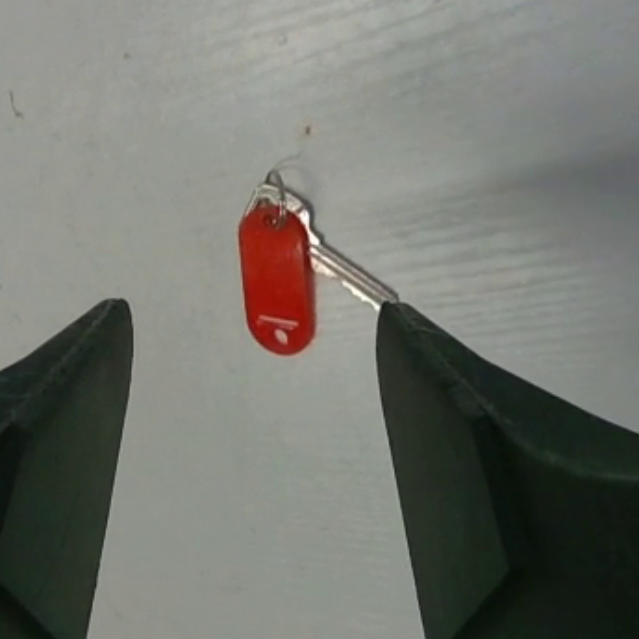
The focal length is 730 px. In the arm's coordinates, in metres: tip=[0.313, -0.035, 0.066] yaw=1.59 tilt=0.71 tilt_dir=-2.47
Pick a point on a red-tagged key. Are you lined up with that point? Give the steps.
Red-tagged key: at (273, 238)
Going straight down, the gripper lands at: (364, 222)
Offset right in the image ≈ -0.026 m
Offset up in the image ≈ -0.008 m
Image right, in the arm's axes = (cos(yaw), sin(yaw)) = (cos(1.59), sin(1.59)) = (-0.019, 1.000)
Image up, in the arm's axes = (-sin(yaw), cos(yaw)) = (-1.000, -0.019)
Move = offset right × image right + offset up × image up = -0.026 × (-0.019, 1.000) + (-0.008) × (-1.000, -0.019) = (0.008, -0.026) m
Goal = tip + move = (0.313, -0.035) + (0.008, -0.026) = (0.321, -0.061) m
Distance to move = √(0.008² + (-0.026)²) = 0.027 m
Lined up (within 0.02 m)? 0.027 ≥ 0.02, so no
